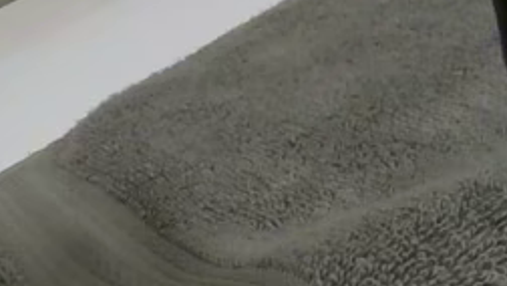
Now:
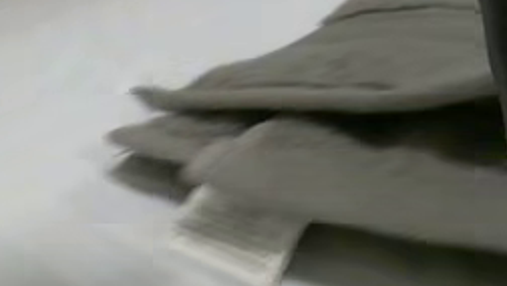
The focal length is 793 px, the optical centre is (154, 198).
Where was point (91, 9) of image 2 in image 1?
out of view
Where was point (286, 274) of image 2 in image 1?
out of view
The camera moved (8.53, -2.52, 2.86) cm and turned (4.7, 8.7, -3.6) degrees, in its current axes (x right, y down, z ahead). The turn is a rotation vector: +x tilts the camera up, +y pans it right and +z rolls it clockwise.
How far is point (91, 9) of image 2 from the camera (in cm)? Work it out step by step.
In image 1: out of view, so can't triangulate
Depth by eye ≈ 65.1 cm
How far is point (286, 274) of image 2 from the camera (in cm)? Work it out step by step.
In image 1: out of view, so can't triangulate
Depth by eye ≈ 35.8 cm
